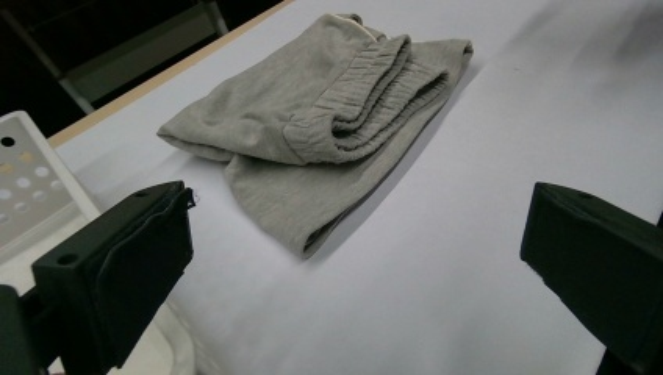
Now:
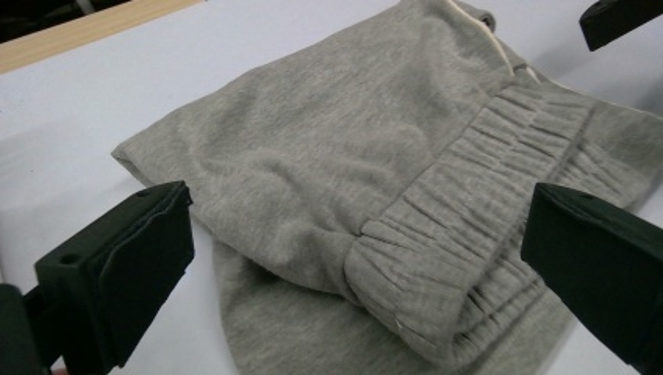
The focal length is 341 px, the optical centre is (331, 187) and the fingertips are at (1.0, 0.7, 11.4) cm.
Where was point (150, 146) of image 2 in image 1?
[177, 121]
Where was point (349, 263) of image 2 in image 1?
[285, 130]
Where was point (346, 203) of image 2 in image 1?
[283, 113]
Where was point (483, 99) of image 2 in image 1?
[355, 54]
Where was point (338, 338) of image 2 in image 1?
[294, 183]
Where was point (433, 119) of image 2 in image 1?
[328, 71]
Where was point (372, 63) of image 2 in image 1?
[297, 60]
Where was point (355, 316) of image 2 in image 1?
[303, 172]
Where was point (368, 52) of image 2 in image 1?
[293, 55]
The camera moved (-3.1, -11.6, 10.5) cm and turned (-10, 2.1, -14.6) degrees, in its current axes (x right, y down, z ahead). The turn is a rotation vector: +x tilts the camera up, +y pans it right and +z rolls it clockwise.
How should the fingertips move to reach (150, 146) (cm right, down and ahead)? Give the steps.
Match in image 1: (177, 121)
Lens distortion: small
Without the rotation = (177, 121) rotated by (10, -2.1, 14.6) degrees = (183, 13)
Parallax in y = 13 - 146 = -133 px
Pixels from centre = 13 - 187 = -174 px
Depth = (focal length * move down - pixels from centre * move ahead) / parallax = (341 * (-11.6) - (-174) * 10.5) / (-133) = (-3955.6 - (-1827)) / (-133) = -2128.6 / (-133) = 16.0 cm
Right of the camera = (x - centre x) * depth / focal length = (150 - 331) * 16.0 / 341 = -8.5 cm
Down from the camera = (y - centre y) * depth / focal length = (146 - 187) * 16.0 / 341 = -1.9 cm
Offset = (right, down, depth) - fingertips = (-8.5, -1.9, 16.0) - (1.0, 0.7, 11.4) = (-9.5, -2.6, 4.6) cm
Is that point where the fingertips would close? no
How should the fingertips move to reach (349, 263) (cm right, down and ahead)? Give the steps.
Match in image 1: (285, 130)
Lens distortion: small
Without the rotation = (285, 130) rotated by (10, -2.1, 14.6) degrees = (294, 54)
Parallax in y = 54 - 263 = -209 px
Pixels from centre = 54 - 187 = -133 px
Depth = (focal length * move down - pixels from centre * move ahead) / parallax = (341 * (-11.6) - (-133) * 10.5) / (-209) = (-3955.6 - (-1396.5)) / (-209) = -2559.1 / (-209) = 12.2 cm
Right of the camera = (x - centre x) * depth / focal length = (349 - 331) * 12.2 / 341 = 0.6 cm
Down from the camera = (y - centre y) * depth / focal length = (263 - 187) * 12.2 / 341 = 2.7 cm
Offset = (right, down, depth) - fingertips = (0.6, 2.7, 12.2) - (1.0, 0.7, 11.4) = (-0.4, 2.0, 0.8) cm
Is that point where the fingertips would close? no
